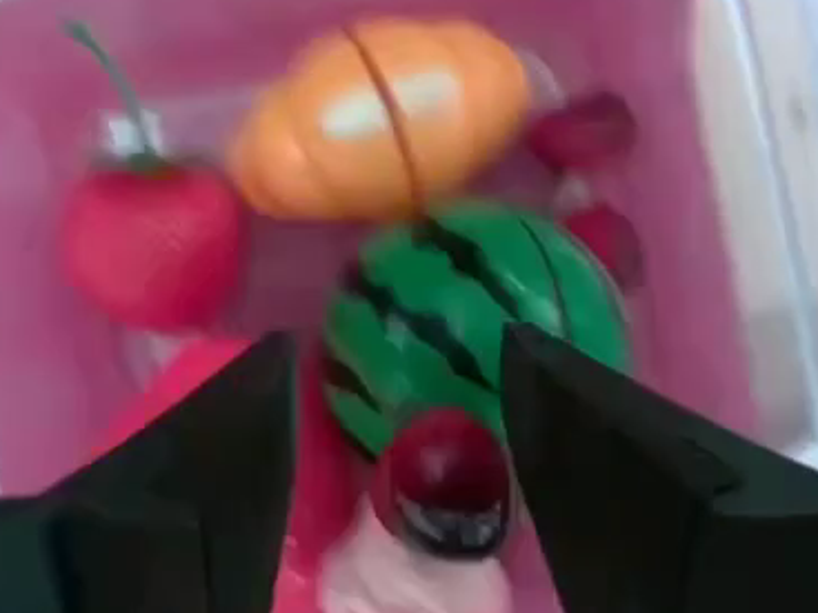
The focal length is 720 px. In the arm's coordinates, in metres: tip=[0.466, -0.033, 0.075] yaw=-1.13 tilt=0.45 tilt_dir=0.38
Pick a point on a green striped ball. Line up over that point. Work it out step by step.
Green striped ball: at (467, 305)
Going straight down, the gripper lands at: (383, 349)
Gap right in the picture: about 0.014 m
Gap up in the picture: about 0.008 m
Picture right, in the arm's axes = (cos(yaw), sin(yaw)) = (cos(-1.13), sin(-1.13)) = (0.427, -0.904)
Picture up, in the arm's axes = (-sin(yaw), cos(yaw)) = (0.904, 0.427)
Move = gap right * picture right + gap up * picture up = 0.014 * (0.427, -0.904) + 0.008 * (0.904, 0.427) = (0.013, -0.009) m
Goal = tip + move = (0.466, -0.033) + (0.013, -0.009) = (0.479, -0.042) m
Length of the move = sqrt(0.013^2 + (-0.009)^2) = 0.016 m
Lined up before moving (within 0.02 m)? 0.016 < 0.02, so yes
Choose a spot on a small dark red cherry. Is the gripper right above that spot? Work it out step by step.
Small dark red cherry: at (452, 469)
Going straight down, the gripper lands at: (383, 349)
Gap right in the picture: about 0.010 m
Gap up in the picture: about -0.019 m
Picture right, in the arm's axes = (cos(yaw), sin(yaw)) = (cos(-1.13), sin(-1.13)) = (0.427, -0.904)
Picture up, in the arm's axes = (-sin(yaw), cos(yaw)) = (0.904, 0.427)
Move = gap right * picture right + gap up * picture up = 0.010 * (0.427, -0.904) + (-0.019) * (0.904, 0.427) = (-0.013, -0.017) m
Goal = tip + move = (0.466, -0.033) + (-0.013, -0.017) = (0.453, -0.050) m
Length of the move = sqrt((-0.013)^2 + (-0.017)^2) = 0.021 m
Lined up (within 0.02 m)? 0.021 >= 0.02, so no
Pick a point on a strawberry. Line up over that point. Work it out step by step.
Strawberry: at (152, 240)
Going straight down, the gripper lands at: (383, 349)
Gap right in the picture: about -0.046 m
Gap up in the picture: about 0.020 m
Picture right, in the arm's axes = (cos(yaw), sin(yaw)) = (cos(-1.13), sin(-1.13)) = (0.427, -0.904)
Picture up, in the arm's axes = (-sin(yaw), cos(yaw)) = (0.904, 0.427)
Move = gap right * picture right + gap up * picture up = -0.046 * (0.427, -0.904) + 0.020 * (0.904, 0.427) = (-0.002, 0.050) m
Goal = tip + move = (0.466, -0.033) + (-0.002, 0.050) = (0.464, 0.017) m
Length of the move = sqrt((-0.002)^2 + 0.050^2) = 0.050 m
Lined up before moving (within 0.02 m)? 0.050 >= 0.02, so no
